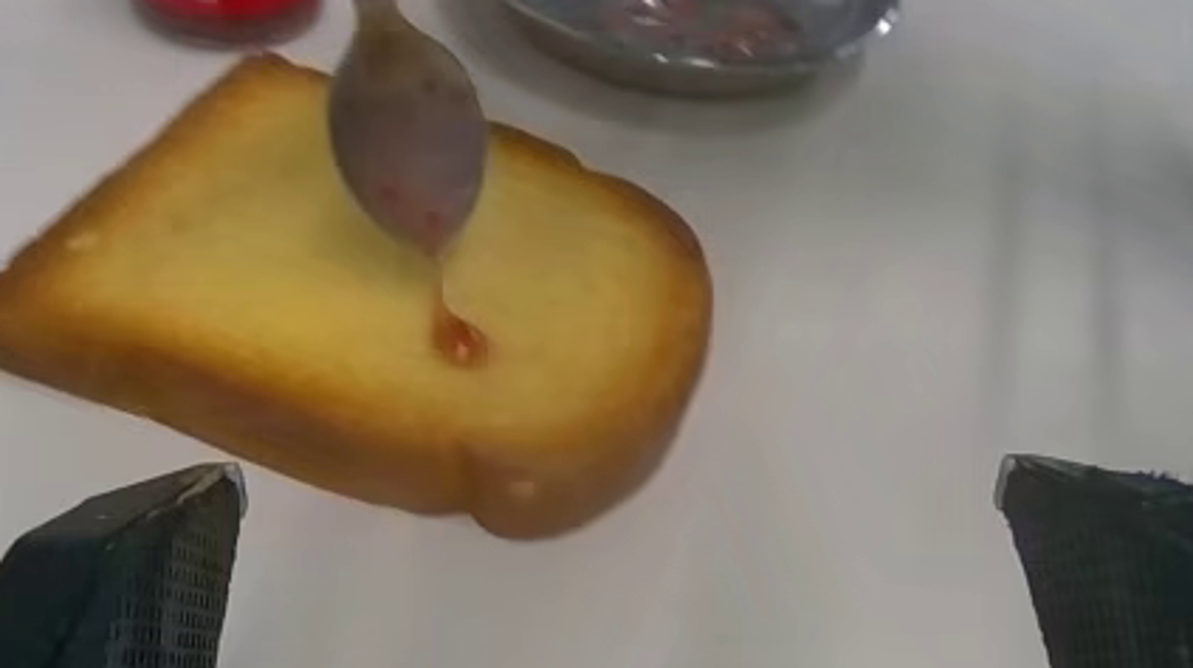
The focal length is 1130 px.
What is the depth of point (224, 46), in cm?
32.4
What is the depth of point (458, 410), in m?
0.212
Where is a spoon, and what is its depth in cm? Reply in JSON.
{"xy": [404, 116], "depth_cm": 21.4}
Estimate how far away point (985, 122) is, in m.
0.345
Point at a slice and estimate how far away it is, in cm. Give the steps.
Pixel: (215, 294)
Endpoints: (97, 188), (683, 407)
Apparent span = √((683 − 97)² + (407 − 188)²) = 626 px
Physical span ≈ 13.7 cm
Depth = focal length × physical span ÷ apparent span = 1130 × 13.7 ÷ 626 = 24.7 cm
